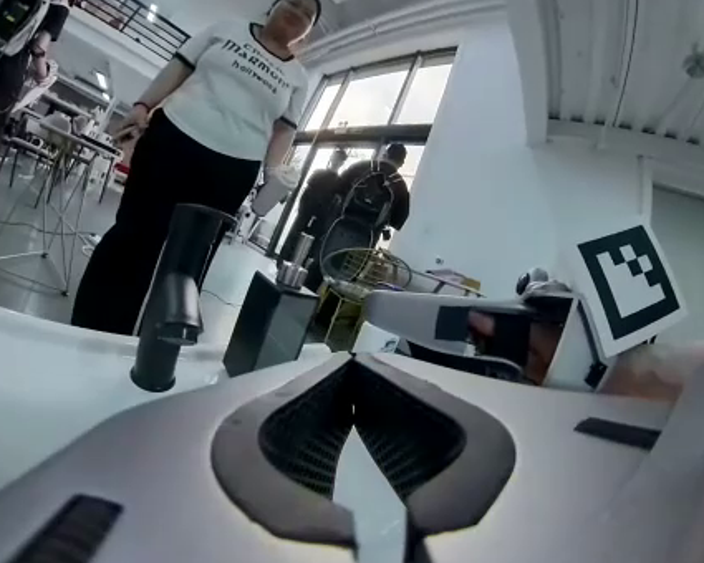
As for the point at (272, 252) and the point at (444, 163), the farther away is the point at (272, 252).
The estimated depth of the point at (501, 163) from the camera is 2.1 meters.
A string stretched from the point at (501, 163) to the point at (396, 58) would measure 3.2 meters.
The distance from the camera to the point at (474, 269) is 2.2 meters.
